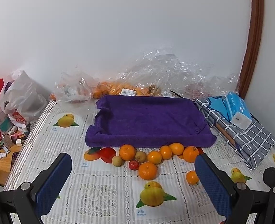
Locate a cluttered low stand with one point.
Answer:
[2, 155]

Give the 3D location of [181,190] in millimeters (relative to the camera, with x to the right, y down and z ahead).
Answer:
(99, 174, 287)

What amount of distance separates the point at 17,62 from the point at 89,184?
69.7 cm

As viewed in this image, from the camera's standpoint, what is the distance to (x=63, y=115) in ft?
1.512

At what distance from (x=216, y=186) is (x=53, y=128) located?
461 mm

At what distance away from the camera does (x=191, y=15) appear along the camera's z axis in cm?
51.2

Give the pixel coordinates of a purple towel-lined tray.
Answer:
(150, 123)

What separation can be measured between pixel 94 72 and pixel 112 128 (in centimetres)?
31.6

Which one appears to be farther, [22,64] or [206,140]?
[22,64]

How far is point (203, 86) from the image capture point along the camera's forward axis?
63.2 cm

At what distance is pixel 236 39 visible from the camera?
22.54 inches

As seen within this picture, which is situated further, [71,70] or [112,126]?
[71,70]

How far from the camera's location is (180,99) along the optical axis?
55.2 cm

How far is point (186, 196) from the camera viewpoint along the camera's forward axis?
0.896 ft

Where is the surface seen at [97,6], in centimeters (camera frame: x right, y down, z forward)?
(-15.8, -42.4, 46.9)

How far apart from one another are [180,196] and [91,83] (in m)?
0.464

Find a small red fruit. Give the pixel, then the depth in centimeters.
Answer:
[134, 165], 32.3 centimeters

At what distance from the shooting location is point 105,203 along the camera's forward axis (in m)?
0.249

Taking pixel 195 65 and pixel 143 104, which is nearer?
pixel 143 104

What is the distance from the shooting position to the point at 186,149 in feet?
1.163
